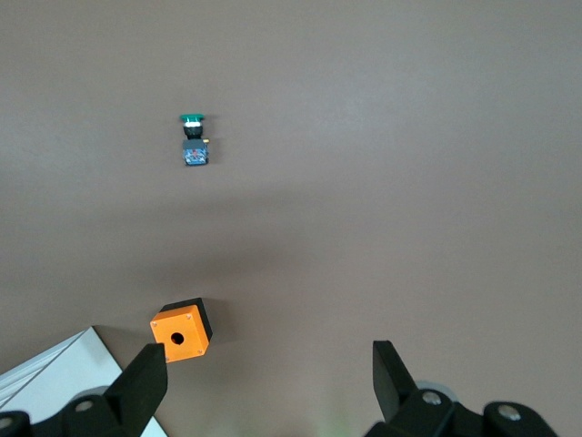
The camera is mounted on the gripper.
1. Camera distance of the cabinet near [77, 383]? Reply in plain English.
From where the picture was taken, the cabinet near [77, 383] is about 54.5 centimetres away.
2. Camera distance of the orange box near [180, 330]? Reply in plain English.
From where the picture was taken, the orange box near [180, 330] is about 56.9 centimetres away.
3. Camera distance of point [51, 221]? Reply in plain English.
From where the picture was taken, point [51, 221] is about 60.1 centimetres away.
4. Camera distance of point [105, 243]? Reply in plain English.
From where the picture was taken, point [105, 243] is about 60.8 centimetres away.
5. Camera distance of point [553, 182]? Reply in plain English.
From where the picture was taken, point [553, 182] is about 58.0 centimetres away.
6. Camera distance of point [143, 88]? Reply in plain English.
From where the picture was taken, point [143, 88] is about 55.8 centimetres away.
